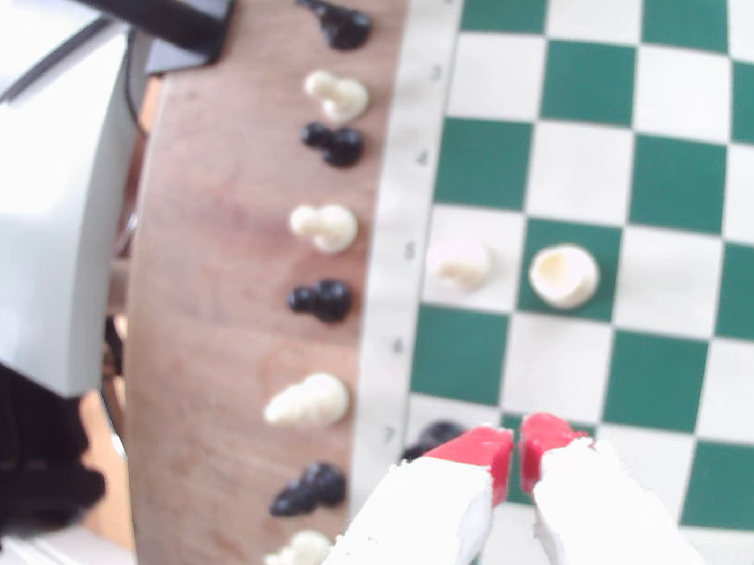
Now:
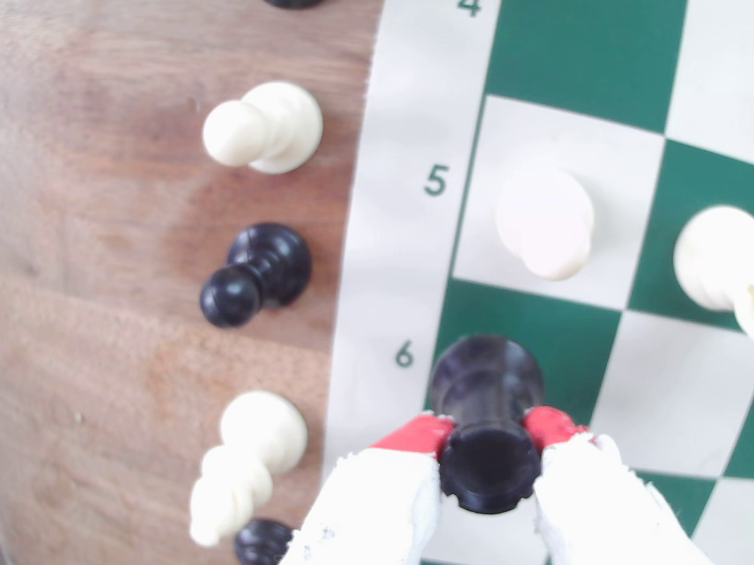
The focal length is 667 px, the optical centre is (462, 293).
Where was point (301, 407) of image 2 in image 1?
[345, 382]
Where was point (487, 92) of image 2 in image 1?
[433, 204]
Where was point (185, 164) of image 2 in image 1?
[288, 250]
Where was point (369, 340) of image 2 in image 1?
[381, 339]
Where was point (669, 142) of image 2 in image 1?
[528, 218]
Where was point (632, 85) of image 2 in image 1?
[505, 189]
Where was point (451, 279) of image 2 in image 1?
[421, 302]
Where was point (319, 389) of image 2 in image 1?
[355, 371]
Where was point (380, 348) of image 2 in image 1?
[385, 343]
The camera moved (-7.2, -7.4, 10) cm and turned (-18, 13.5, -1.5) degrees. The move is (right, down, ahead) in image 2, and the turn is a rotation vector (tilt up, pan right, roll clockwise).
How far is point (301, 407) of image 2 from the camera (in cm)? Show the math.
Match in image 1: (345, 382)
Lens distortion: small
With the camera's turn undone = (345, 382) rotated by (18, -13.5, 1.5) degrees = (170, 163)
Disparity in y = 163 - 407 = -244 px
Pixels from centre = 163 - 293 = -130 px
Depth = (focal length · move down - pixels from centre · move ahead) / disparity = (667 · (-7.4) - (-130) · 10) / (-244) = (-4935.8 - (-1300)) / (-244) = -3635.8 / (-244) = 14.9 cm
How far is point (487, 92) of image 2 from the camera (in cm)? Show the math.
Match in image 1: (433, 204)
Lens distortion: too large to triangulate
Depth ≈ 12.5 cm
